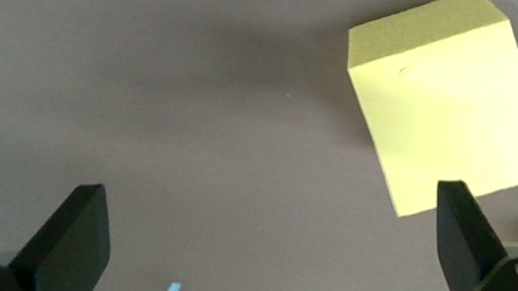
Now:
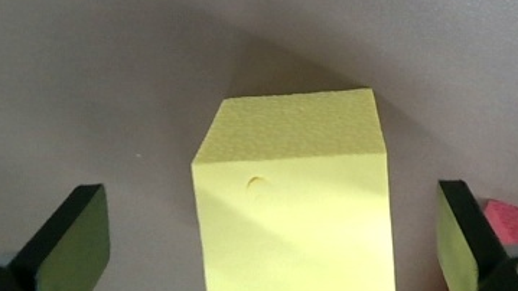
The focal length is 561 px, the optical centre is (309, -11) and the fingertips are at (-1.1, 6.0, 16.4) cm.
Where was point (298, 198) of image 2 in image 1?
[443, 74]
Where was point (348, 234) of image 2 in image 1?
[493, 92]
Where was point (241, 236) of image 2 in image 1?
[403, 121]
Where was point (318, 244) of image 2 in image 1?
[469, 108]
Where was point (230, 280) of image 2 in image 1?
[402, 158]
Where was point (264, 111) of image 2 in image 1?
[389, 26]
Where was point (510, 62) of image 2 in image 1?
out of view
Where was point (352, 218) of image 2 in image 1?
[494, 78]
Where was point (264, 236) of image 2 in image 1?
[422, 115]
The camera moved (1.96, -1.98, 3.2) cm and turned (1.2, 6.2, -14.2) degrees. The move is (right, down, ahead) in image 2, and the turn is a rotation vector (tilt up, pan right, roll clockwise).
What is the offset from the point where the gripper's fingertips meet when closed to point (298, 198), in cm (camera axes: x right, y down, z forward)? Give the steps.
In image 1: (443, 74)
Lens distortion: small
With the camera's turn undone = (443, 74) rotated by (-1.2, -6.2, 14.2) degrees = (355, 107)
Disparity in y = 107 - 198 = -91 px
Pixels from centre = 107 - (-11) = 118 px
Depth = (focal length × move down - pixels from centre × move ahead) / disparity = (561 × (-1.98) - 118 × 3.2) / (-91) = (-1110.78 - 377.6) / (-91) = -1488.38 / (-91) = 16.4 cm
Right of the camera = (x - centre x) × depth / focal length = (298 - 309) × 16.4 / 561 = -0.3 cm
Down from the camera = (y - centre y) × depth / focal length = (198 - (-11)) × 16.4 / 561 = 6.1 cm
Offset = (right, down, depth) - fingertips = (-0.3, 6.1, 16.4) - (-1.1, 6.0, 16.4) = (0.8, 0.1, 0.0) cm
Between the fingers? yes
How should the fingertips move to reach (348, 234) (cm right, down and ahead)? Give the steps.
In image 1: (493, 92)
Lens distortion: small
With the camera's turn undone = (493, 92) rotated by (-1.2, -6.2, 14.2) degrees = (398, 135)
Disparity in y = 135 - 234 = -99 px
Pixels from centre = 135 - (-11) = 146 px
Depth = (focal length × move down - pixels from centre × move ahead) / disparity = (561 × (-1.98) - 146 × 3.2) / (-99) = (-1110.78 - 467.2) / (-99) = -1577.98 / (-99) = 15.9 cm
Right of the camera = (x - centre x) × depth / focal length = (348 - 309) × 15.9 / 561 = 1.1 cm
Down from the camera = (y - centre y) × depth / focal length = (234 - (-11)) × 15.9 / 561 = 6.9 cm
Offset = (right, down, depth) - fingertips = (1.1, 6.9, 15.9) - (-1.1, 6.0, 16.4) = (2.2, 0.9, -0.5) cm
Between the fingers? maybe
